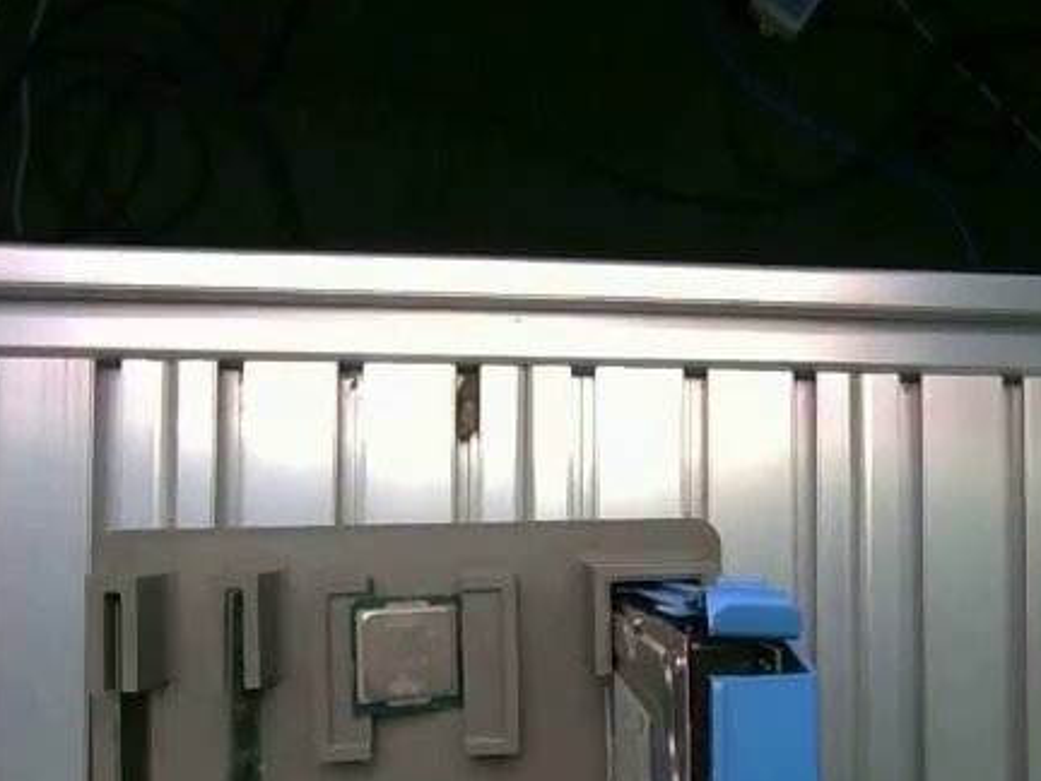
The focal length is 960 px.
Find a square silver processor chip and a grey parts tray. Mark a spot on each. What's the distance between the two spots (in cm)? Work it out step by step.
Square silver processor chip: pixel (406, 639), depth ~ 30.9 cm
Grey parts tray: pixel (340, 714), depth ~ 30.7 cm
Gap in the image plane ~ 3.2 cm
Depth gap = 30.9 - 30.7 = 0.2 cm
Straight-line distance = sqrt(gap in the image plane**2 + depth gap**2) = sqrt(3.2**2 + 0.2**2) = 3.2 cm
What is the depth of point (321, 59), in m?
1.131
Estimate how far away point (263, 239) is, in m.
1.123
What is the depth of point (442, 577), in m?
0.318
